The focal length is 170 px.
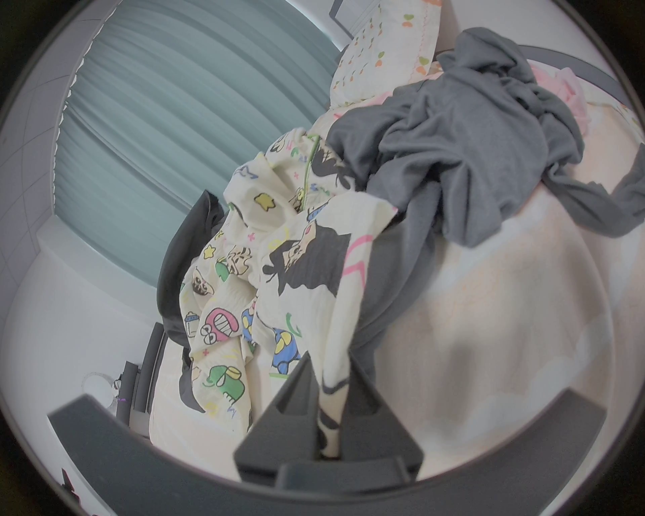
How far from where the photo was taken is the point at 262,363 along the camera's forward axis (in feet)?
0.524

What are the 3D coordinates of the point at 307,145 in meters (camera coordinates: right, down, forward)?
(-0.012, -0.094, 0.129)

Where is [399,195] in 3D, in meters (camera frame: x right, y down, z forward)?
(0.046, -0.037, 0.093)

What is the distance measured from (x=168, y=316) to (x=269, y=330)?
0.218 meters

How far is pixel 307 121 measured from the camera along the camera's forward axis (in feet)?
3.408

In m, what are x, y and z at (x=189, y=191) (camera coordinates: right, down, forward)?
(-1.133, -0.572, 1.206)

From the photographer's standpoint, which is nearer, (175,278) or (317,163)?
(317,163)

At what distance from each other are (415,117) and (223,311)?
24.8 cm

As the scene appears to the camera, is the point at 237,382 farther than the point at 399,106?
Yes

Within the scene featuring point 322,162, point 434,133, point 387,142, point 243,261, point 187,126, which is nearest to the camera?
point 434,133

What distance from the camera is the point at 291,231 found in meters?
0.115

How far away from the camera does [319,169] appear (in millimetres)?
129

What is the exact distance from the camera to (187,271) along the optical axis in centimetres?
23.1

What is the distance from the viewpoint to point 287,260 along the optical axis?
99mm

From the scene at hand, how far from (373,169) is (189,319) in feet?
0.875

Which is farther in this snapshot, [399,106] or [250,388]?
[250,388]

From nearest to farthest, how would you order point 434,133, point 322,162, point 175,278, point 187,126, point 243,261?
point 434,133
point 322,162
point 243,261
point 175,278
point 187,126

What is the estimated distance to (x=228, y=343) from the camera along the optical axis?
16.6 centimetres

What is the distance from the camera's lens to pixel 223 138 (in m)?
1.006

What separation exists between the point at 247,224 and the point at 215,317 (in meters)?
0.118

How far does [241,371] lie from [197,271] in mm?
153

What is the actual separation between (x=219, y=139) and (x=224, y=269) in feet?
4.434

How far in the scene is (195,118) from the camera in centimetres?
85.0
